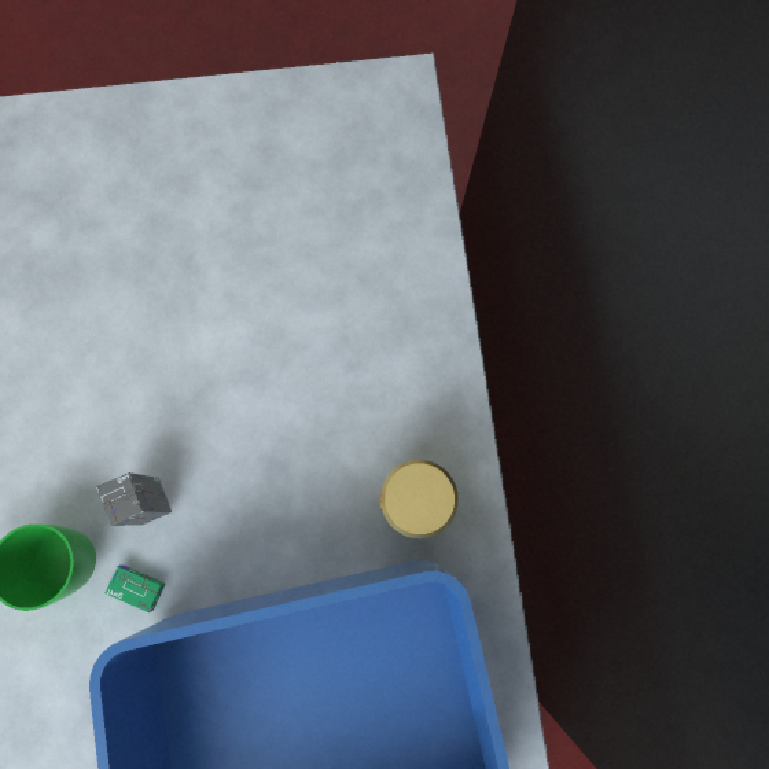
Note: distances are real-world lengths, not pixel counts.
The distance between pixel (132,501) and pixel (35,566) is 17.1cm.
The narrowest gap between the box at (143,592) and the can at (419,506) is 24.6cm.
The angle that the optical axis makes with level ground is 78°.
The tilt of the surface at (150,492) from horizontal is 90°.
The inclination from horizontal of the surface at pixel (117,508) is 0°.
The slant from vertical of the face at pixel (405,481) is 90°.
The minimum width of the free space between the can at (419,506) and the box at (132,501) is 23.1cm.
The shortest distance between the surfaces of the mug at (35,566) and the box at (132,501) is 5.0cm.
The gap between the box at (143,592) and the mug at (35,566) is 2.3cm.
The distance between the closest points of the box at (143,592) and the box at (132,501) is 4.6cm.
